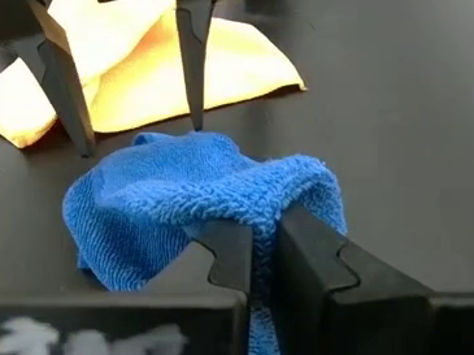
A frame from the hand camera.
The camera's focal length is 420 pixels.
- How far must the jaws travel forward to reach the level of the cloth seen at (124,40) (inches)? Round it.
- 10 inches ahead.
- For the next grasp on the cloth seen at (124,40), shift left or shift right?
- Looks like left.
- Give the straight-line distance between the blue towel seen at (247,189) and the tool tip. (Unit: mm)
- Distance is 16 millimeters.
